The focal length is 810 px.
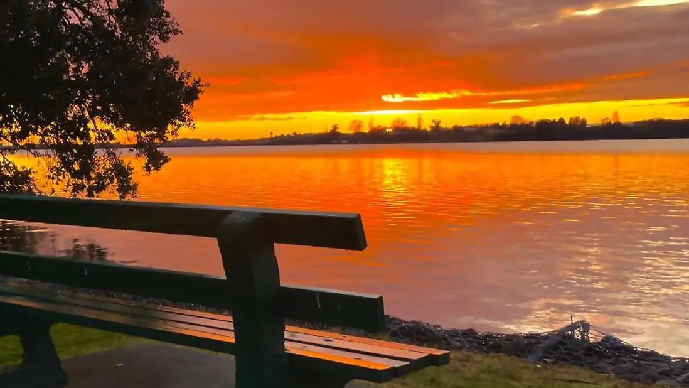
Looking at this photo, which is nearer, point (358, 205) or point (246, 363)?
point (246, 363)

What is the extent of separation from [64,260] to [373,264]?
47.6 ft

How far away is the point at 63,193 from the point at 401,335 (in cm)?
739

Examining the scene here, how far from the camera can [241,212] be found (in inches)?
123

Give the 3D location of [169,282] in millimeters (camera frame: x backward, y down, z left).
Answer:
(-3599, 401, 788)

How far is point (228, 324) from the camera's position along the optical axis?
150 inches

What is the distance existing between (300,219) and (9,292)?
258 cm

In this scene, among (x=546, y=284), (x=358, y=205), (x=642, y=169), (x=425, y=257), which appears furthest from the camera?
(x=642, y=169)

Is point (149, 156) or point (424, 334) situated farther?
point (149, 156)

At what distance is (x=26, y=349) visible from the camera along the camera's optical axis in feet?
15.5

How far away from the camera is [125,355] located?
5680 mm

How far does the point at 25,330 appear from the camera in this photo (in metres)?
4.66

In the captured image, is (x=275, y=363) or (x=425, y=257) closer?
(x=275, y=363)

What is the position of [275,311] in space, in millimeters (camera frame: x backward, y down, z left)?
(-3261, 474, 279)

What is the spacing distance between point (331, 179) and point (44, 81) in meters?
46.8

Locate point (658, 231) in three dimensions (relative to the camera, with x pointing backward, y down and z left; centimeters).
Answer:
(-2509, 109, -923)

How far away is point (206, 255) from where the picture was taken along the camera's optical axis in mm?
21141

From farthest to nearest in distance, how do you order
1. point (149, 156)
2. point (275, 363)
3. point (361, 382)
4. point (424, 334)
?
1. point (149, 156)
2. point (424, 334)
3. point (361, 382)
4. point (275, 363)

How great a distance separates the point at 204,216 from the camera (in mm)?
3236

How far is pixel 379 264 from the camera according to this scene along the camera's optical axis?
18348 millimetres

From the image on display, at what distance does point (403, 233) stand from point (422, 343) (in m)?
15.8

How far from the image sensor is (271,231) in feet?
10.1

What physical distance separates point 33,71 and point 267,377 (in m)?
9.64
